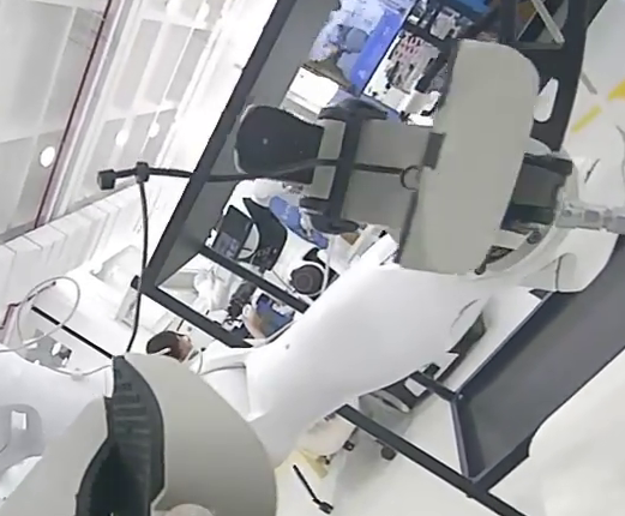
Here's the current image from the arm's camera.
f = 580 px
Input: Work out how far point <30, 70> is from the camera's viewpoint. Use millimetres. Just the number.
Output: 4210
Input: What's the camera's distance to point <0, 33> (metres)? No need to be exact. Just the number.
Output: 3.75
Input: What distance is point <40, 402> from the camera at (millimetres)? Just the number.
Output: 432
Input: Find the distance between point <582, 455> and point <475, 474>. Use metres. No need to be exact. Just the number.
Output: 0.51
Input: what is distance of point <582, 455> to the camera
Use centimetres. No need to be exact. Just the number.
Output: 49
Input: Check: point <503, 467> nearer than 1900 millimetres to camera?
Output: yep
